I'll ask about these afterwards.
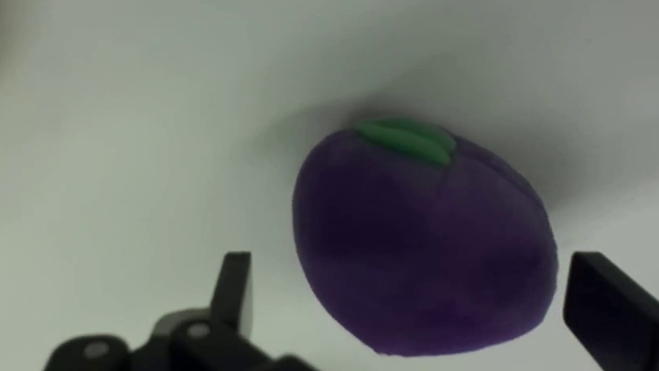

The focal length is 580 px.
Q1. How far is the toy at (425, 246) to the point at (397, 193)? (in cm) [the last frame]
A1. 1.6 centimetres

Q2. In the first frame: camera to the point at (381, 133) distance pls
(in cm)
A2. 17.5 centimetres

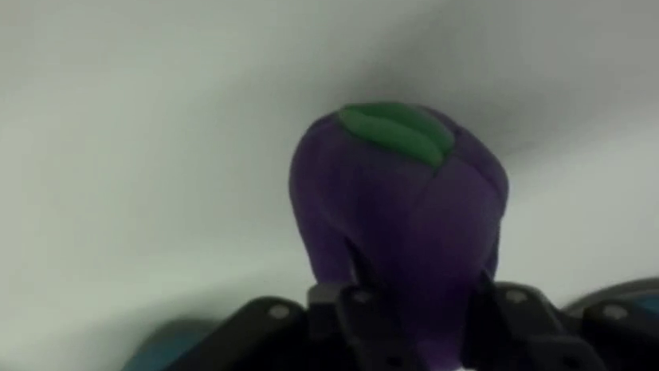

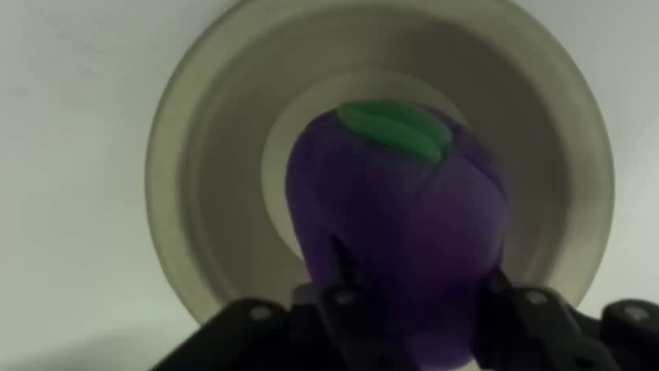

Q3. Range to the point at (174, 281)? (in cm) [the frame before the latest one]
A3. 26.1 centimetres

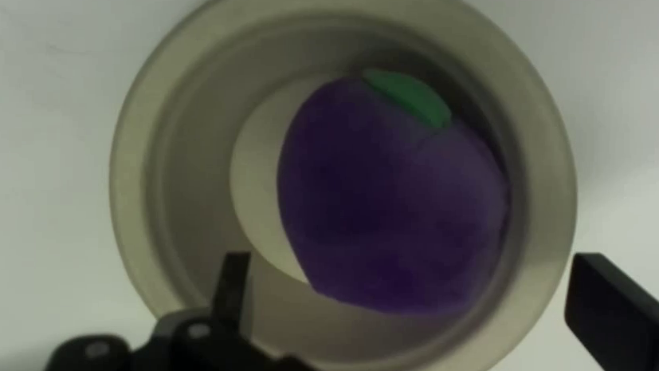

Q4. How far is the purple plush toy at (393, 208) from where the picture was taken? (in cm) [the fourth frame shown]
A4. 17.2 centimetres

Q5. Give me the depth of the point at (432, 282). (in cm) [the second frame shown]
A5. 13.9 centimetres

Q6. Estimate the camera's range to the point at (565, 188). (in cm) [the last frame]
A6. 18.5 centimetres

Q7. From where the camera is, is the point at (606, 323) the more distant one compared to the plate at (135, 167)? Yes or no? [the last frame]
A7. no

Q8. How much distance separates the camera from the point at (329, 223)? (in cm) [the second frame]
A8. 15.6 centimetres

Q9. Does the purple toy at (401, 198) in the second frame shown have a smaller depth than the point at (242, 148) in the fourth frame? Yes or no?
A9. yes

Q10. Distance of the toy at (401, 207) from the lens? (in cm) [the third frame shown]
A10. 14.1 centimetres

